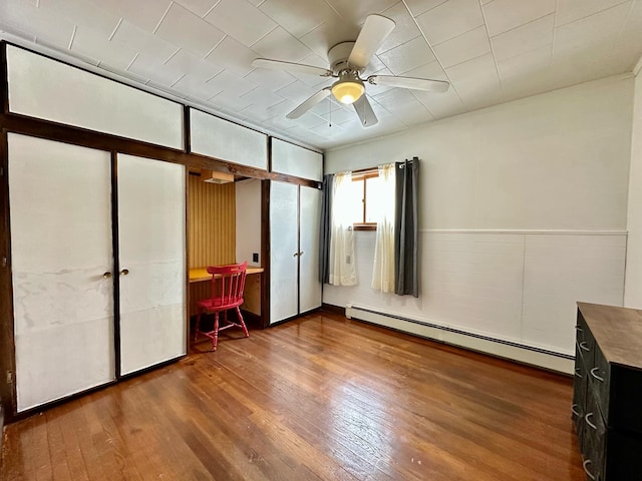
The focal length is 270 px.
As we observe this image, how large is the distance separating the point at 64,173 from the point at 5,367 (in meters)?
1.40

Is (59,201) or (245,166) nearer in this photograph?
(59,201)

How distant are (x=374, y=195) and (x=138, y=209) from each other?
2.88 metres

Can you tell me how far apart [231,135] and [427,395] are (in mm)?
3297

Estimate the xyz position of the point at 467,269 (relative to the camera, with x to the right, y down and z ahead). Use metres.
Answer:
(1.68, 0.33, 3.11)

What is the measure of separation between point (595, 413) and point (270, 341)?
9.19ft

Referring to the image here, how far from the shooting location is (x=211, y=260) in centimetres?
395

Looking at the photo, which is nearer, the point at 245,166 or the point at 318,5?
the point at 318,5

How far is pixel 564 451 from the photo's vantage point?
1.64 meters

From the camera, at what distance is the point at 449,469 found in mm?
1529

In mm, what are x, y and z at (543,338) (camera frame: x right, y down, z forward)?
(2163, 952, 2652)

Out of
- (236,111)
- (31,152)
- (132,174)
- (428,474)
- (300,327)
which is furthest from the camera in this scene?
(300,327)

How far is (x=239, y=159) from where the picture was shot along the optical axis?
329 centimetres

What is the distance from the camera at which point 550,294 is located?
2.62 metres

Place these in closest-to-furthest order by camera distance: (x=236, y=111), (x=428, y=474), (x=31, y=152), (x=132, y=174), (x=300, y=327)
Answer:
(x=428, y=474), (x=31, y=152), (x=132, y=174), (x=236, y=111), (x=300, y=327)

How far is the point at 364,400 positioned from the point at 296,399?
543 mm

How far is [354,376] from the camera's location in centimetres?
254

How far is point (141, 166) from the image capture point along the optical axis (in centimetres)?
248

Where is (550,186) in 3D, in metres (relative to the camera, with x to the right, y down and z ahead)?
(2.20, -0.52, 2.62)

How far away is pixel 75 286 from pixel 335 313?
3223 millimetres

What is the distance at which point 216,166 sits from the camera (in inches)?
121

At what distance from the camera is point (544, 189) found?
2.65m
